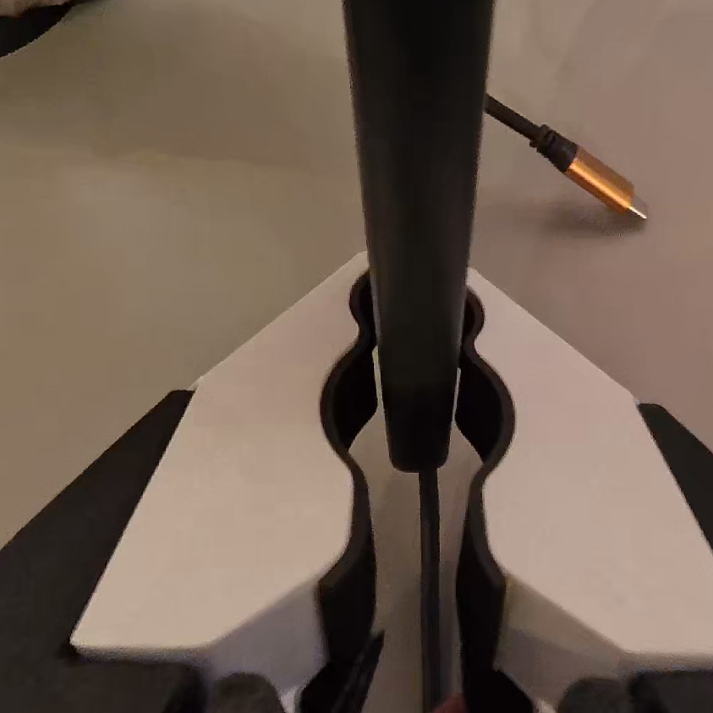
From this vantage point, how far off is point (264, 516)?
Options: 34 cm | 8 cm | 4 cm | 16 cm

8 cm

What's the z-distance of point (532, 57) from the camera?
Options: 22 cm | 49 cm

22 cm

Between point (109, 655) and point (249, 157), which is at greater depth?
Options: point (249, 157) | point (109, 655)

point (249, 157)

Give the depth of point (413, 691) relative to the camera.
Options: 17 cm | 9 cm | 4 cm | 32 cm

17 cm

Point (87, 299) — depth?
Options: 97 cm | 50 cm | 14 cm | 26 cm

26 cm

What's the 3D distance point (532, 57) to point (109, 655)?
Options: 22 cm | 57 cm | 35 cm | 14 cm

22 cm

How much is the distance from point (249, 157) to point (264, 516)?
Options: 10 cm | 41 cm | 20 cm

20 cm

